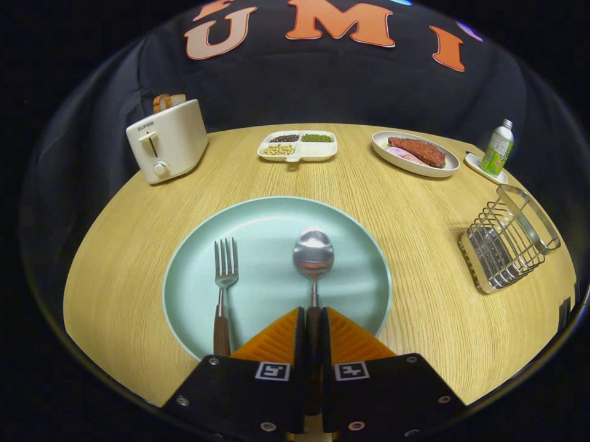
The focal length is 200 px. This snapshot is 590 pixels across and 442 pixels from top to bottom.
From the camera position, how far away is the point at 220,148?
1.441 ft

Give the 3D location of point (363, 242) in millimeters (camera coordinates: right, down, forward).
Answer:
(63, 22, 177)

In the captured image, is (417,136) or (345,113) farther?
(345,113)

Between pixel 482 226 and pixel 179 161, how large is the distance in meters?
0.49

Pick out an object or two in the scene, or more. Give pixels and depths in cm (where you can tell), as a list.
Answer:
- spoon [313,258]: 16.9 cm
- oval dish [433,170]: 27.1 cm
- wire cutlery holder [508,239]
- pale green plate [345,227]: 19.5 cm
- fork [226,277]: 17.0 cm
- cream toaster [167,144]: 28.3 cm

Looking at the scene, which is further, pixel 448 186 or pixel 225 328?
pixel 448 186

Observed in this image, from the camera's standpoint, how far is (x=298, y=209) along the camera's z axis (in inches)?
8.67

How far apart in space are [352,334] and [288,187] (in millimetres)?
238

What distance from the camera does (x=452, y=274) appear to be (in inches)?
6.28

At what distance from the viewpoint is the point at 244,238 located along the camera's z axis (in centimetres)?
20.7

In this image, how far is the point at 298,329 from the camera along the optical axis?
0.10 metres

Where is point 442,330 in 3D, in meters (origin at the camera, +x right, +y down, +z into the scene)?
(0.129, 0.111, 0.115)

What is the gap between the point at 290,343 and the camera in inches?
3.47

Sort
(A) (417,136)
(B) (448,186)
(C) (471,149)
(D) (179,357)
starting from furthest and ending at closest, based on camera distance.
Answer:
(C) (471,149) → (A) (417,136) → (B) (448,186) → (D) (179,357)

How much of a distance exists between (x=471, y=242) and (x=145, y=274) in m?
0.38

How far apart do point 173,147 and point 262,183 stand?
0.636 ft

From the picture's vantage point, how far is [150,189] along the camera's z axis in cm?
32.6

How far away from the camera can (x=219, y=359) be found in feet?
0.21
